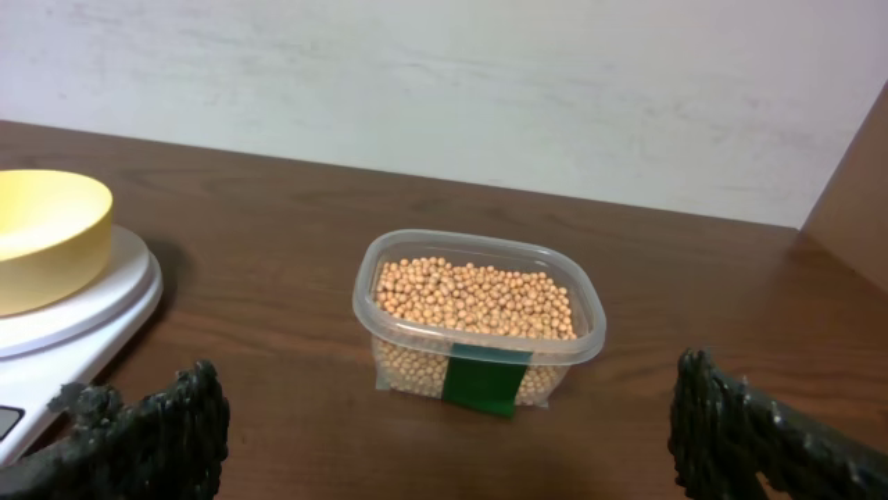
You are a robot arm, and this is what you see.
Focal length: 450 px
| the pale yellow-green bowl located at (57, 203) lateral side vs the fingertips | left |
| hand lateral shift for the white scale located at (63, 339) | left 22.5 cm |
| tool tip to the white scale located at (63, 339) along axis | 14.5 cm |
| finger-to-green label located at (482, 382) gap | 19.1 cm |
| the pale yellow-green bowl located at (57, 203) ahead of fingertips along the gripper's pointing direction | 22.4 cm |
